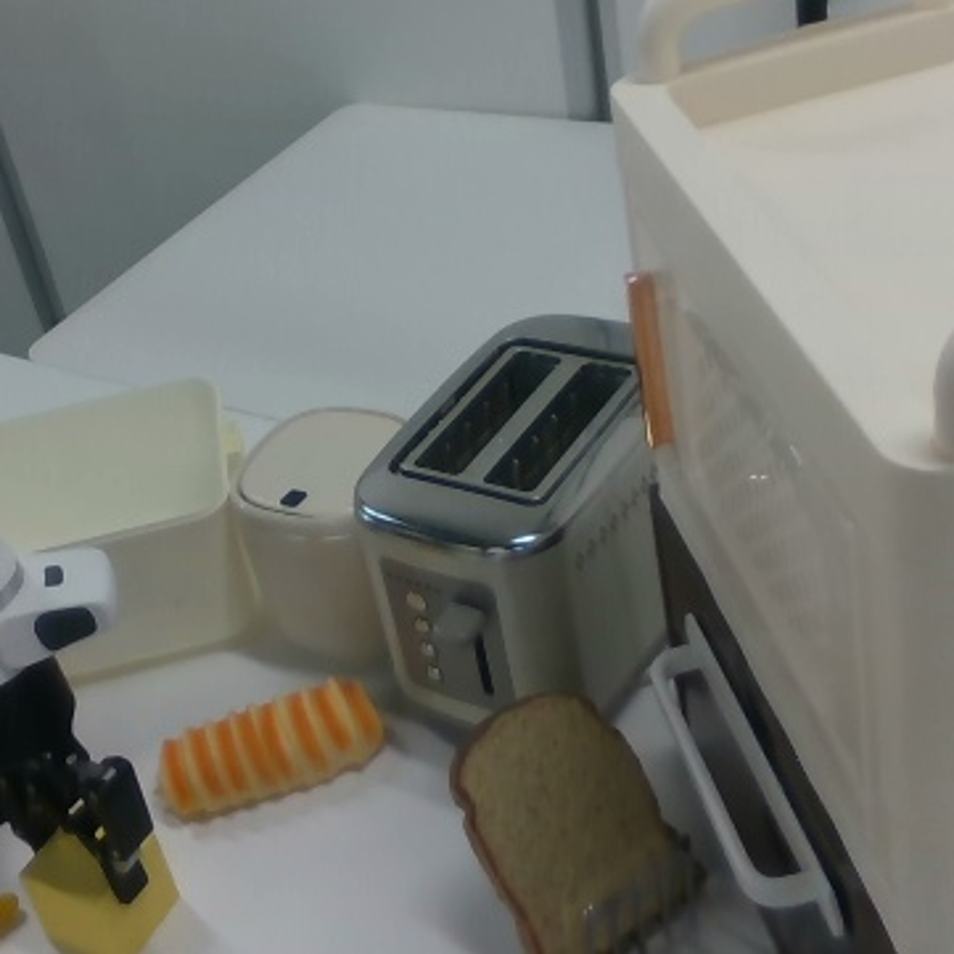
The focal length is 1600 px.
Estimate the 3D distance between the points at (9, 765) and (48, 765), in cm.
2.4
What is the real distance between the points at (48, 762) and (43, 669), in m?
0.054
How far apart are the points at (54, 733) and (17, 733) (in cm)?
2.3
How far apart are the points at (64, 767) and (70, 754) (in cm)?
0.9
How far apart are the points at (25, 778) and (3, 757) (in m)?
0.047
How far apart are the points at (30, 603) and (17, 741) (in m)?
0.085
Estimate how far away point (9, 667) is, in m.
0.875
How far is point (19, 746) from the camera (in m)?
0.897
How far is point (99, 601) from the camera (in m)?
0.874
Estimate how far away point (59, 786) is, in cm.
92.0
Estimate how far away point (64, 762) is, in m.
0.916
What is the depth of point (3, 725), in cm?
88.9
